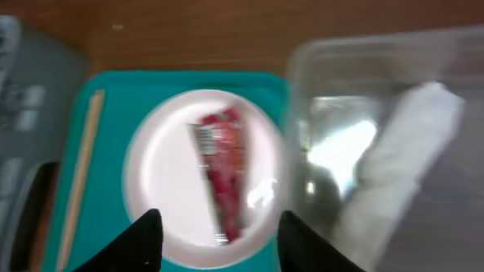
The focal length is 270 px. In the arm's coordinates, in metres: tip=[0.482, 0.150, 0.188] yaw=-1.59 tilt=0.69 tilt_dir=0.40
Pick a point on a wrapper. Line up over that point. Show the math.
Wrapper: pixel (225, 172)
Spot straight below the gripper: (278, 195)
Error right in the picture ~ -0.051 m
Error up in the picture ~ 0.022 m
Picture right, in the arm's axes = (cos(yaw), sin(yaw)) = (cos(-1.59), sin(-1.59)) = (-0.019, -1.000)
Picture up, in the arm's axes = (-sin(yaw), cos(yaw)) = (1.000, -0.019)
Move = error right * picture right + error up * picture up = -0.051 * (-0.019, -1.000) + 0.022 * (1.000, -0.019) = (0.023, 0.051) m
Goal = tip + move = (0.482, 0.150) + (0.023, 0.051) = (0.505, 0.201) m
Distance to move = sqrt(0.023**2 + 0.051**2) = 0.056 m
Lined up before the move (within 0.02 m)? 0.056 >= 0.02, so no
